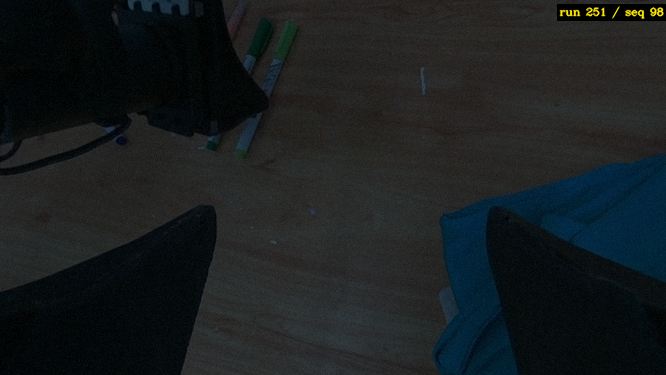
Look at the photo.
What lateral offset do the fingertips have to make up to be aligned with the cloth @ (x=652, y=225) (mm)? Right: 183 millimeters
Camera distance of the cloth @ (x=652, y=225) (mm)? About 265 millimeters
